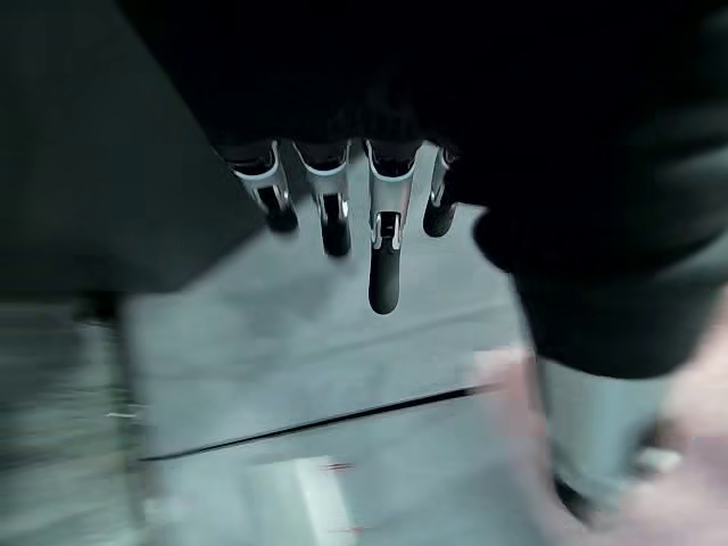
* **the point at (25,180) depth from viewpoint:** 276 mm
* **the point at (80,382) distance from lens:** 585 mm
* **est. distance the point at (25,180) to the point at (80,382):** 441 mm
